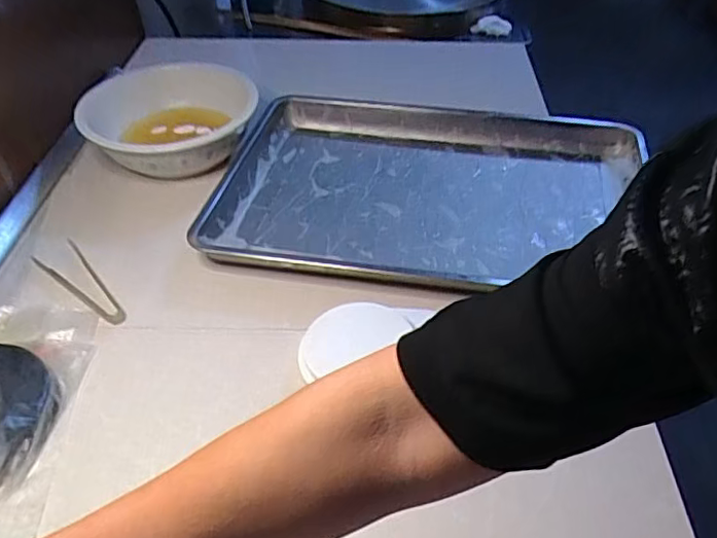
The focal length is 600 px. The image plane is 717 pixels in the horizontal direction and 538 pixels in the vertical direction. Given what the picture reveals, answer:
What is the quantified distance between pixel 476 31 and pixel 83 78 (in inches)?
39.25

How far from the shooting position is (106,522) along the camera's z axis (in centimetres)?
33.0

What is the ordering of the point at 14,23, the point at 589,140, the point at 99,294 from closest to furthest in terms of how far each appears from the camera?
the point at 99,294, the point at 589,140, the point at 14,23

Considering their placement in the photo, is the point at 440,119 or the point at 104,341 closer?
the point at 104,341

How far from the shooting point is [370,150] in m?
1.015

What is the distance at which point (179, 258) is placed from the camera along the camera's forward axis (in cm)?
80.8

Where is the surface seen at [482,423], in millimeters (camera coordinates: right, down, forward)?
(58, 72, 279)

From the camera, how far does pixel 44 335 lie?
710 millimetres

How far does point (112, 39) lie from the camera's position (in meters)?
1.273

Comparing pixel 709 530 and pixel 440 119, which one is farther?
pixel 440 119

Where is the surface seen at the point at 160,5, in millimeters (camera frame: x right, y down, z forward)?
(-421, -565, 1322)

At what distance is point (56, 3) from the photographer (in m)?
1.145

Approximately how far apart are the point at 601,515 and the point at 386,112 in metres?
0.731

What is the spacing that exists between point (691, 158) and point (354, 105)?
2.776 feet

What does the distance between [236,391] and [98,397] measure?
0.471 ft

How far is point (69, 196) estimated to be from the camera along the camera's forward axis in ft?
2.981

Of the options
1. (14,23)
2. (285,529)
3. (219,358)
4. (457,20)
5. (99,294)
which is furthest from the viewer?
(457,20)

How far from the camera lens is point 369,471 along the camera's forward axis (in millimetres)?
307

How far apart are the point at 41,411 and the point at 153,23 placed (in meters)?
1.020

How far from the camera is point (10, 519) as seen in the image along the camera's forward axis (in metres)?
0.561

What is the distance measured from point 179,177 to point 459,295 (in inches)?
19.07

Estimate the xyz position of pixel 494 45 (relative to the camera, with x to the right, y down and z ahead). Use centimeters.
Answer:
(34.4, -56.5, 150.5)

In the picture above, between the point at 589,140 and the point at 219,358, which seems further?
the point at 589,140
